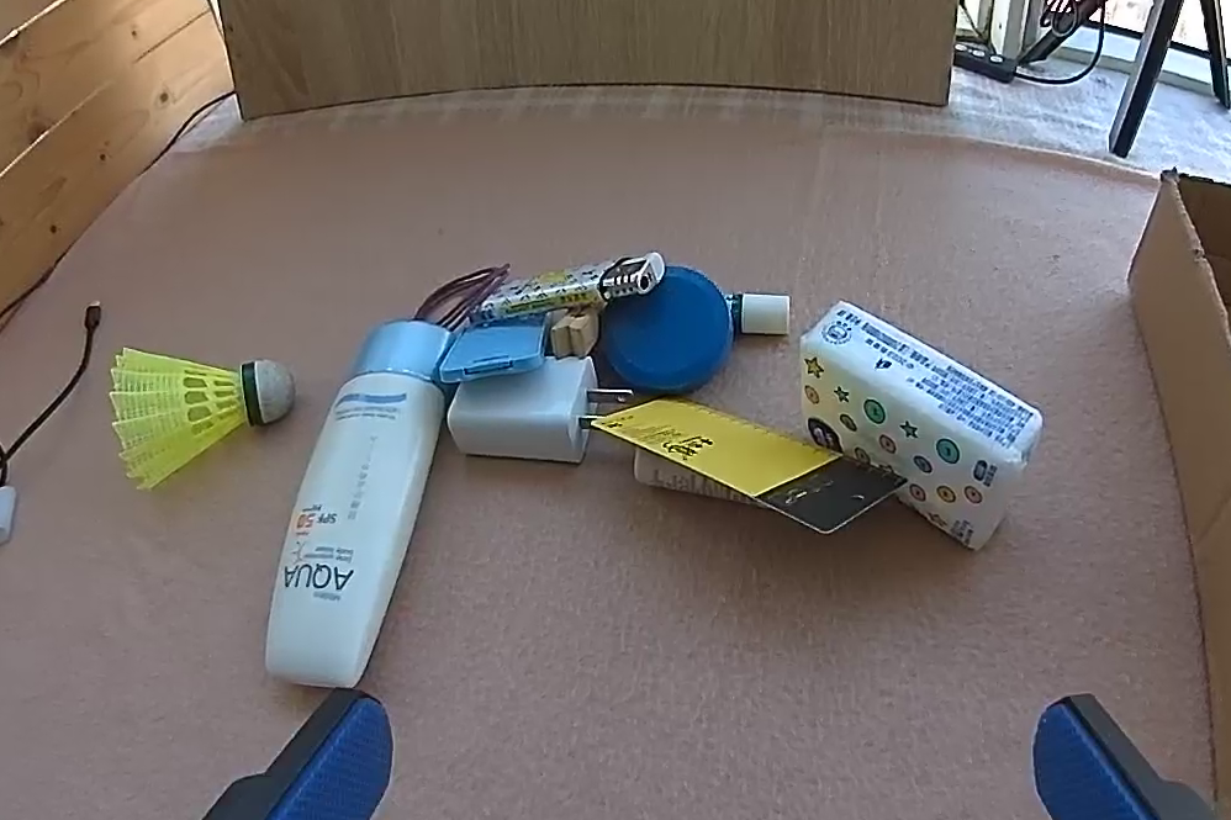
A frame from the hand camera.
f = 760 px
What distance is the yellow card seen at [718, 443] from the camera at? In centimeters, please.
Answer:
approximately 24.2 centimeters
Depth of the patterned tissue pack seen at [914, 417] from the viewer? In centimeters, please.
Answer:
approximately 20.9 centimeters
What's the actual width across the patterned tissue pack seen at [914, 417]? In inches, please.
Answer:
approximately 1.6 inches
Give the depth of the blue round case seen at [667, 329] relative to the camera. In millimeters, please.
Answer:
approximately 278 millimeters
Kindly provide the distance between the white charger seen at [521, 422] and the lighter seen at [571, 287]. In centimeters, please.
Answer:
approximately 5.6 centimeters
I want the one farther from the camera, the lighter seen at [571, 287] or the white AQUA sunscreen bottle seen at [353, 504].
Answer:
the lighter
